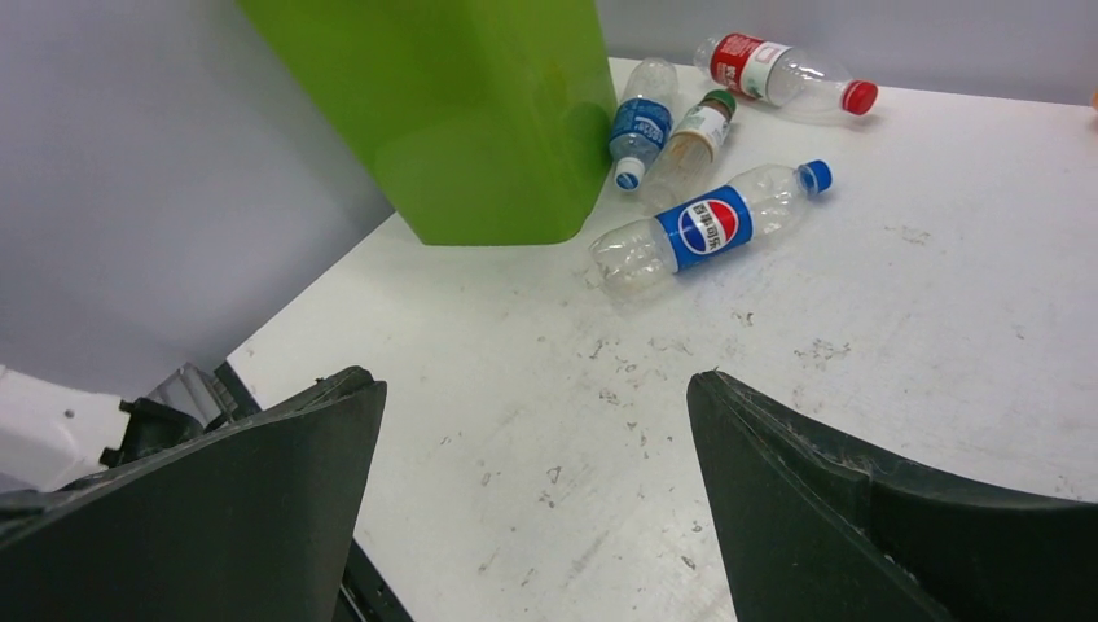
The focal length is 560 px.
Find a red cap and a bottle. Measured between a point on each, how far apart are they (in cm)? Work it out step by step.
Red cap: pixel (859, 96), depth ≈ 55.7 cm
Bottle: pixel (650, 249), depth ≈ 51.1 cm
Gap across the image ≈ 27.0 cm
Depth gap = 55.7 - 51.1 = 4.6 cm
Distance = √(gap across the image² + depth gap²) = √(27.0² + 4.6²) = 27.4 cm
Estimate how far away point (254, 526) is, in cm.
8.5
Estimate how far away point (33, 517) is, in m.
0.05
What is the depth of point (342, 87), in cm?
53.2
